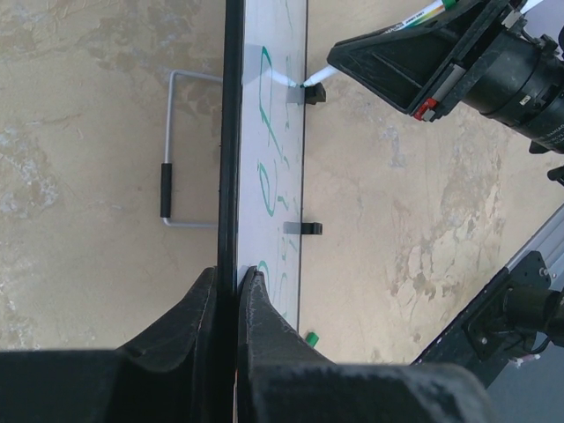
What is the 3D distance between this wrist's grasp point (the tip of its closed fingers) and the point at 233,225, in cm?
3.5

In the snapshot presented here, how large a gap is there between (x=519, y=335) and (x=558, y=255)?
7.14 inches

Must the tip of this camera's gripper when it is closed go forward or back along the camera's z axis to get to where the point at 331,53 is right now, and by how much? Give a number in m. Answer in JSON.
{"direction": "forward", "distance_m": 0.172}

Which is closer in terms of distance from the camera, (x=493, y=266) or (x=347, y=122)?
(x=347, y=122)

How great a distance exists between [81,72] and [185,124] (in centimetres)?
10.3

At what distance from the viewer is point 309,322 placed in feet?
1.46

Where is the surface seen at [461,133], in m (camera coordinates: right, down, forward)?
(0.257, -0.112, 0.566)

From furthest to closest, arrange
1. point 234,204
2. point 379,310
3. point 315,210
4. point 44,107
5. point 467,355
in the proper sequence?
1. point 467,355
2. point 379,310
3. point 315,210
4. point 44,107
5. point 234,204

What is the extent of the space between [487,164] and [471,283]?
0.18 meters

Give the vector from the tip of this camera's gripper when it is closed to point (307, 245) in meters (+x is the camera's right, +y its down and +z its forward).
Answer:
(0.049, 0.014, 0.293)

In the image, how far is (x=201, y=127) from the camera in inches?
14.96

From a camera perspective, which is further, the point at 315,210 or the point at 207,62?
the point at 315,210

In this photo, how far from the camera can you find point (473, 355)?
0.57 metres

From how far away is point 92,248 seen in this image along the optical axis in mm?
332

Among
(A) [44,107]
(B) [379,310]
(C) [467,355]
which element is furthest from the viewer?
(C) [467,355]

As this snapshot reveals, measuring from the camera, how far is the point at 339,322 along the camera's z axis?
465 millimetres

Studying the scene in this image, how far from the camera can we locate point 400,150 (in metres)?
0.51

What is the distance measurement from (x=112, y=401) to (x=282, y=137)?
19.3 centimetres

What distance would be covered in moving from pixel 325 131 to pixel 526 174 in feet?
1.29

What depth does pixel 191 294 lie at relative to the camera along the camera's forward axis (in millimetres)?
111

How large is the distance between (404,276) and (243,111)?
1.457 feet

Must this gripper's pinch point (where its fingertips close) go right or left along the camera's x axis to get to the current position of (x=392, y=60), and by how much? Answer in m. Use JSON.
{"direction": "right", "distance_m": 0.103}

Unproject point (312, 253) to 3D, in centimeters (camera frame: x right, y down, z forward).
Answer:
(3.4, 4.9, 44.5)

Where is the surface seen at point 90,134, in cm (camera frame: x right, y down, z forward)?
(-17.4, -7.0, 33.0)

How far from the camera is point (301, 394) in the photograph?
3.3cm

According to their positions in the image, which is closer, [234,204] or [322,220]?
[234,204]

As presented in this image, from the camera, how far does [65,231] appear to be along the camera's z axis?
1.054ft
